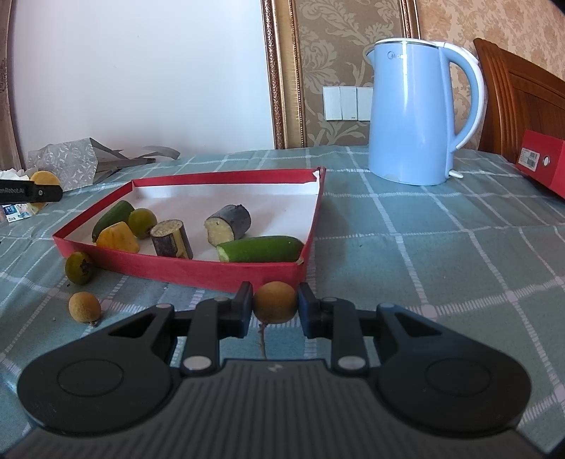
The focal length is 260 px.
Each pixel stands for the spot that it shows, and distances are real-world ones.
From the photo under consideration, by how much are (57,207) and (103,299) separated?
1.391 ft

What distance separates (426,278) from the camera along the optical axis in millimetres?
192

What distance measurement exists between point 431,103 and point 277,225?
0.297m

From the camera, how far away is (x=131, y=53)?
24.89 inches

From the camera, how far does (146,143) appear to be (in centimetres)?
78.2

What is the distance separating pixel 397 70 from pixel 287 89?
333mm

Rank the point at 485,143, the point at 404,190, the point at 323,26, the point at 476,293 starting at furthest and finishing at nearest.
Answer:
the point at 485,143, the point at 323,26, the point at 404,190, the point at 476,293

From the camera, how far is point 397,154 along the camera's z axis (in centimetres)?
36.7

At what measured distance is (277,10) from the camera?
494 mm

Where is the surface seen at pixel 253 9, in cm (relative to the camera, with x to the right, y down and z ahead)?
(-5.9, -60.9, 56.2)

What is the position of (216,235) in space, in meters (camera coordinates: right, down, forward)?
(-0.055, 0.011, 0.247)

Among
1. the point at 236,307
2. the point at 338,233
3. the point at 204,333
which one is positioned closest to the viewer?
the point at 204,333

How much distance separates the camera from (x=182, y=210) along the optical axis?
0.341 metres

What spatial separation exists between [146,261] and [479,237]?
0.336 meters

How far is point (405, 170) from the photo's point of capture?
1.202 feet

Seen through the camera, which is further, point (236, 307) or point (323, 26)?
point (323, 26)

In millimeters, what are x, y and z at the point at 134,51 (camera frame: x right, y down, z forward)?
(-455, -560, 628)

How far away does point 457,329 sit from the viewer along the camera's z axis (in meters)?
0.142

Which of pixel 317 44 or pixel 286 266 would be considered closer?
pixel 286 266

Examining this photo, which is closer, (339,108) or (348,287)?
(348,287)

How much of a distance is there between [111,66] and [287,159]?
721mm

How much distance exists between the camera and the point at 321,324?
0.305 feet

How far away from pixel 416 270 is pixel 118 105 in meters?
0.944
